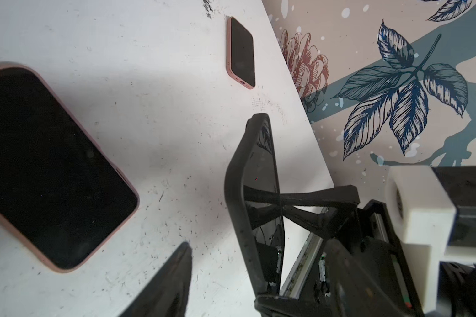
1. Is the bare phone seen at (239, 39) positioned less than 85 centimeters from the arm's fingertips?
yes
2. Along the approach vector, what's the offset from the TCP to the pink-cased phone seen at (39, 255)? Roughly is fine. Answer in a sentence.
Projected onto the approach axis, the distance from the fingertips to the pink-cased phone seen at (39, 255) comes to 4 centimeters.
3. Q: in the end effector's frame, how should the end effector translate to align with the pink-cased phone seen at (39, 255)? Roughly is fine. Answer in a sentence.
In the plane normal to the approach direction, the tool must move to align with the pink-cased phone seen at (39, 255) by 15 centimeters to the left and 5 centimeters down.
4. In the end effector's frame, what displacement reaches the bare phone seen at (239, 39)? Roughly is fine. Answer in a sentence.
Move the gripper 3 centimeters to the left, 5 centimeters up and 43 centimeters forward.
